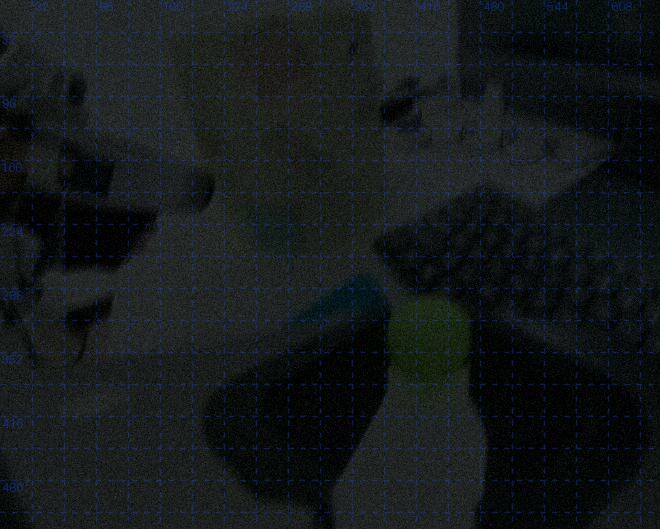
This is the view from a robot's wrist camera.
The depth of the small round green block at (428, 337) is 4.4 in.
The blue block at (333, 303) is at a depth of 7.8 in.
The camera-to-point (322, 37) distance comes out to 6.7 in.
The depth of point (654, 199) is 7.1 in.
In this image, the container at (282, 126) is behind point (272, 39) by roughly 1.6 in.
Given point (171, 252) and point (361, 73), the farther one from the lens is point (171, 252).
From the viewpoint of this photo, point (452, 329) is 4.3 in away.
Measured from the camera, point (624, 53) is 4.4 in away.
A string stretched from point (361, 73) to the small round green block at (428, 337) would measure 7.6 in.
